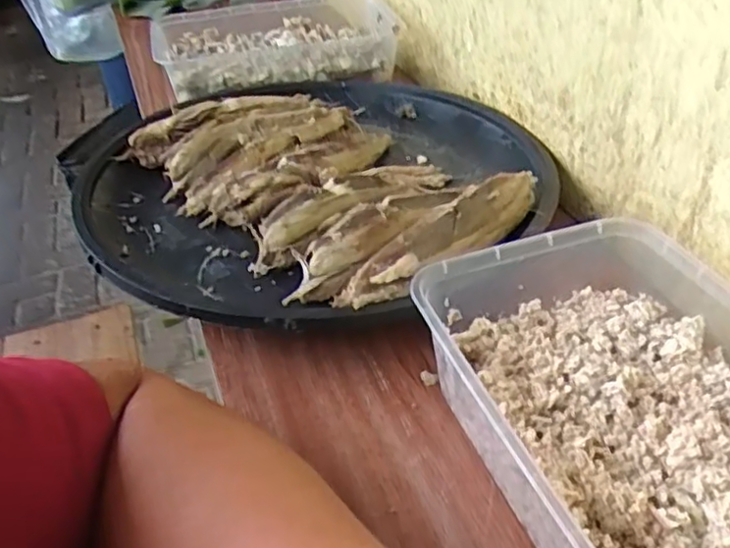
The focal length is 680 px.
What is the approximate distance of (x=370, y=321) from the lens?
0.412 m

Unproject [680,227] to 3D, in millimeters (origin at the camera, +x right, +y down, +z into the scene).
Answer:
(209, -31, 450)

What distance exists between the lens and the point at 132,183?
0.570 metres

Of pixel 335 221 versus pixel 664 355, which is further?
pixel 335 221

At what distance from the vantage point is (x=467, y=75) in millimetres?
667

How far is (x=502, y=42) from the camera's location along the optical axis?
23.17 inches

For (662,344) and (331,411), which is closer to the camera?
(662,344)

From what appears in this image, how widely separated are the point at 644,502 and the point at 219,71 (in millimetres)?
568

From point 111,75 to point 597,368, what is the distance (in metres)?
1.459

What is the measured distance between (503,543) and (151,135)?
16.91 inches

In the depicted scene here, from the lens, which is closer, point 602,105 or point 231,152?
point 602,105

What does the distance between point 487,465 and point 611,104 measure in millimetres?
274

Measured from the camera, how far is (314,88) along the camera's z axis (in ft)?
2.226

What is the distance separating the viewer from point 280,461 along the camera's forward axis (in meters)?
0.284

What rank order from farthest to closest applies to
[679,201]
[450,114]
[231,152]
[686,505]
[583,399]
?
1. [450,114]
2. [231,152]
3. [679,201]
4. [583,399]
5. [686,505]

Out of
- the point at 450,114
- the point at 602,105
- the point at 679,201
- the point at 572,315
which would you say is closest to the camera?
the point at 572,315

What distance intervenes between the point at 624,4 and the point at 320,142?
25.4 centimetres

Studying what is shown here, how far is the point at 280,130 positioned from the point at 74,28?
2.969 ft

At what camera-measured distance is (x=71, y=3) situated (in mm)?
1093

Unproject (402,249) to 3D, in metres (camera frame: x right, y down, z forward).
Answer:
(0.024, -0.015, 0.434)

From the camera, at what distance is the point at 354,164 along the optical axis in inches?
22.39

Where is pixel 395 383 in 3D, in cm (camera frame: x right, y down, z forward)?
(1.9, 6.7, 41.5)

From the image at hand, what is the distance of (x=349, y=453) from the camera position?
1.248 ft
